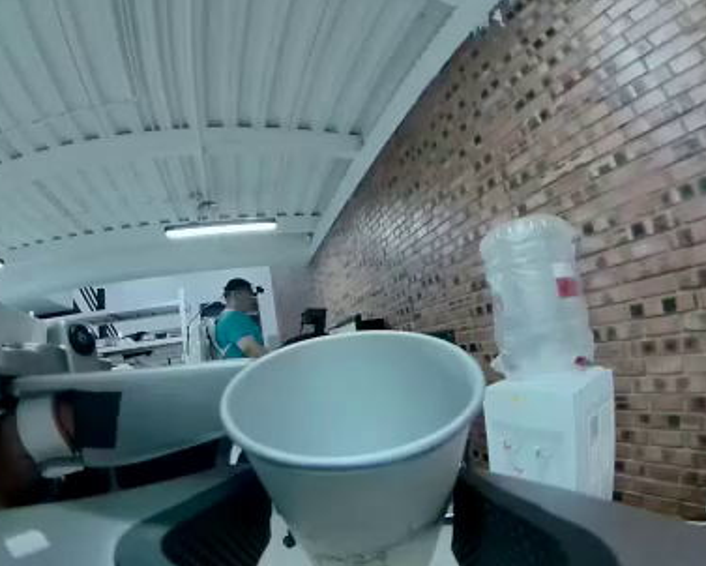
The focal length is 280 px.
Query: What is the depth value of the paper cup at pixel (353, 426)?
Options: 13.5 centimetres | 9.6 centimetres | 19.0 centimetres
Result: 9.6 centimetres
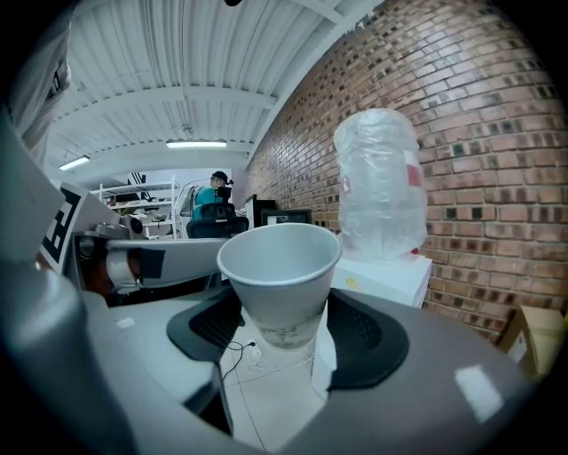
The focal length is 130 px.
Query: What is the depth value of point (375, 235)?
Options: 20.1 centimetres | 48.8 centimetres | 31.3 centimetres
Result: 31.3 centimetres
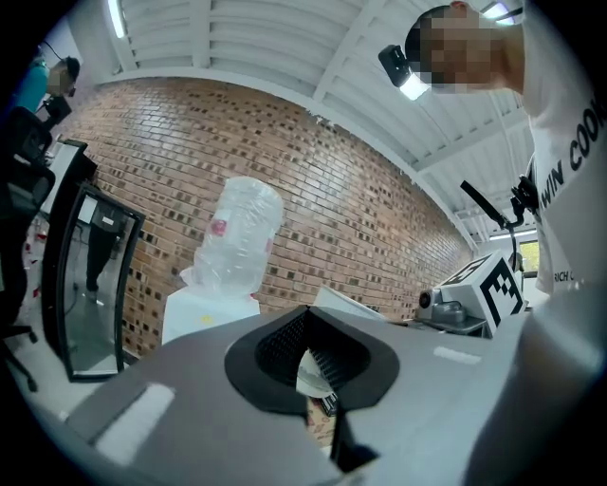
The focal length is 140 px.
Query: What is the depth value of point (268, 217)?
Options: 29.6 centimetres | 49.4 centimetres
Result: 49.4 centimetres
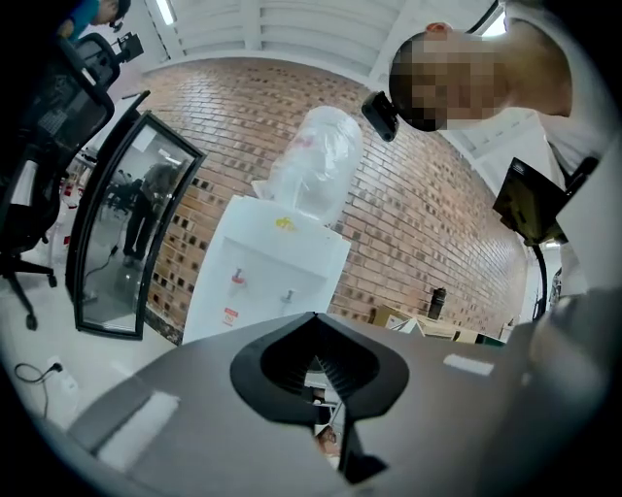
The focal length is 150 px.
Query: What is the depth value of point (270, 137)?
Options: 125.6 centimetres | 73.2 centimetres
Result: 73.2 centimetres
